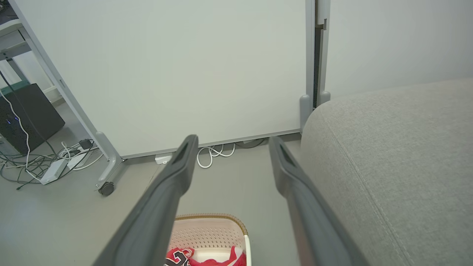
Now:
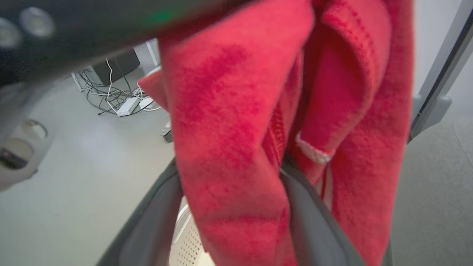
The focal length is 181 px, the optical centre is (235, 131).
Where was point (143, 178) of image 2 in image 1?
[80, 243]
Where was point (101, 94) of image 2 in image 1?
[19, 166]
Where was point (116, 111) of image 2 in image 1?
[40, 180]
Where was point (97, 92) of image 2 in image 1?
[14, 164]
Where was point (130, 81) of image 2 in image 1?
[54, 144]
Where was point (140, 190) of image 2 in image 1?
[78, 257]
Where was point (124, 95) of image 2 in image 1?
[48, 159]
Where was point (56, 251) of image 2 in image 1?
out of view
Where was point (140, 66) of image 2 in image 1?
[65, 126]
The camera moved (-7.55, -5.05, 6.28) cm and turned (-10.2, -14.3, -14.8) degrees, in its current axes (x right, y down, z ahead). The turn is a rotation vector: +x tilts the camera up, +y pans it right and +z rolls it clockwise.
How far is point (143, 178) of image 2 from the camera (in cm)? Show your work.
Same point in image 1: (80, 243)
Lens distortion: too large to triangulate
Depth by eye ≈ 76.1 cm
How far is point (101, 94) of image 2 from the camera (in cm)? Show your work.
Same point in image 1: (19, 166)
Lens distortion: too large to triangulate
Depth by eye ≈ 149.0 cm
